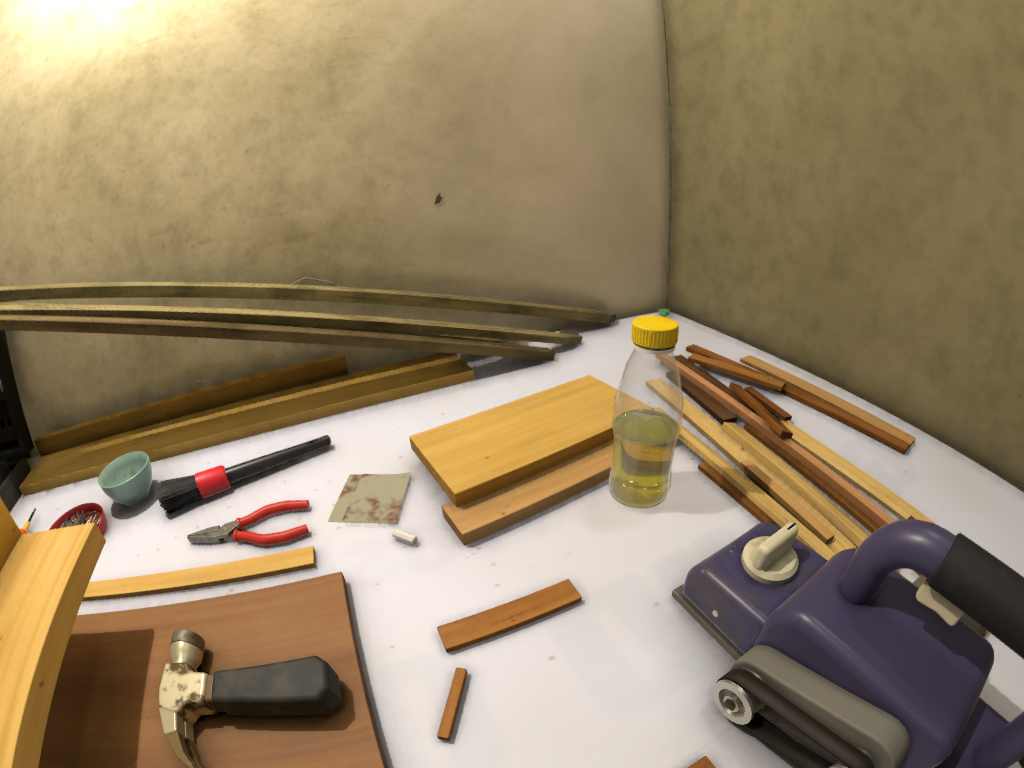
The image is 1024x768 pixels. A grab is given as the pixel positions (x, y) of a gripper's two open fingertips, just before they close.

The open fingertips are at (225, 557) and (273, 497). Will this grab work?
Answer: Yes

